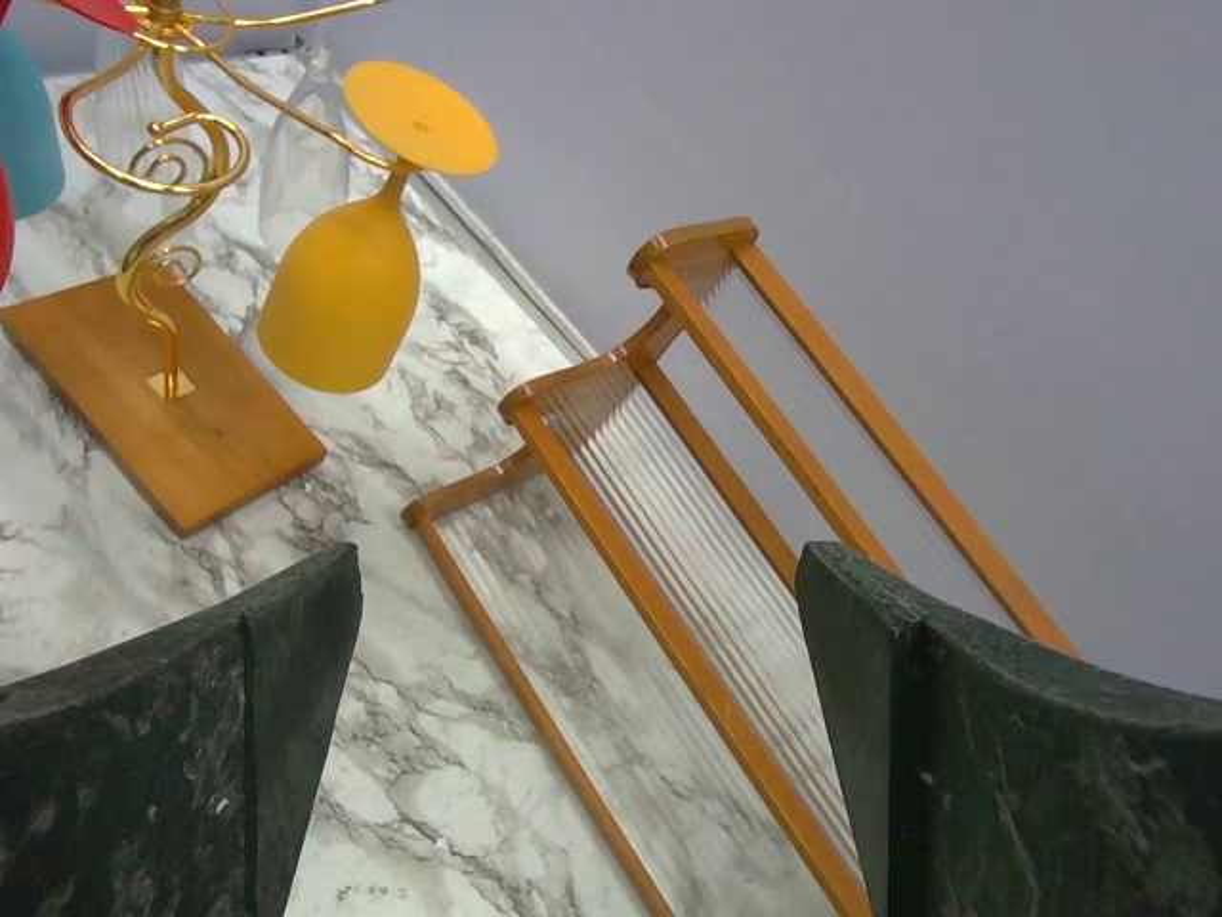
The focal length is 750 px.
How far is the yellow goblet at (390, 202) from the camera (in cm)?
41.0
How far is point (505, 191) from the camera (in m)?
0.798
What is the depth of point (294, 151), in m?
0.468
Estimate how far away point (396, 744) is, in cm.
52.2
